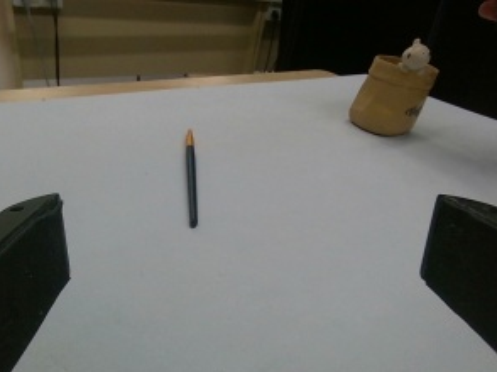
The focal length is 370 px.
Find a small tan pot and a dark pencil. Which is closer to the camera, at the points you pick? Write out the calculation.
Small tan pot: at (389, 102), depth ≈ 41.5 cm
Dark pencil: at (190, 134), depth ≈ 35.0 cm
Comparison: 35.0 < 41.5
Closer: dark pencil
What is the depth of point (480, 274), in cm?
7.7
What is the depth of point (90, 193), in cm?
26.1
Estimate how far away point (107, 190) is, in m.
0.266
